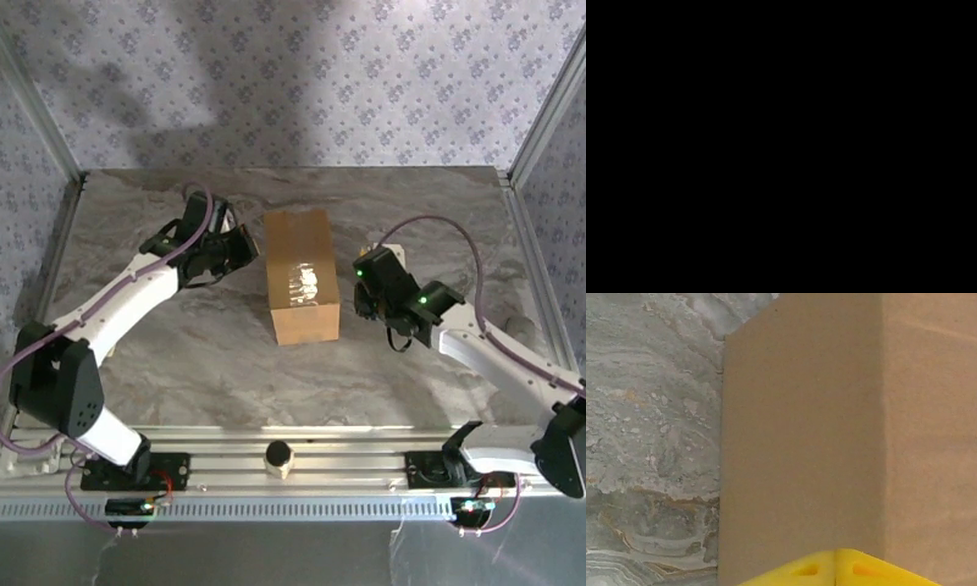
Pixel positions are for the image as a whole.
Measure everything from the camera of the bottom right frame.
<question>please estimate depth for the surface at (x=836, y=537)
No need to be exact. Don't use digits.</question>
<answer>fourteen centimetres</answer>
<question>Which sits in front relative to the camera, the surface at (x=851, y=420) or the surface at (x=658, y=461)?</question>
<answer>the surface at (x=851, y=420)</answer>
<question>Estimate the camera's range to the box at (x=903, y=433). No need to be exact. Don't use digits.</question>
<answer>twelve centimetres</answer>
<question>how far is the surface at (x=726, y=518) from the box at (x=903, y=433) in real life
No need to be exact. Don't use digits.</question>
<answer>fifteen centimetres</answer>
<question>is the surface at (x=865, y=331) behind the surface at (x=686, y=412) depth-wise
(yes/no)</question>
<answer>no</answer>
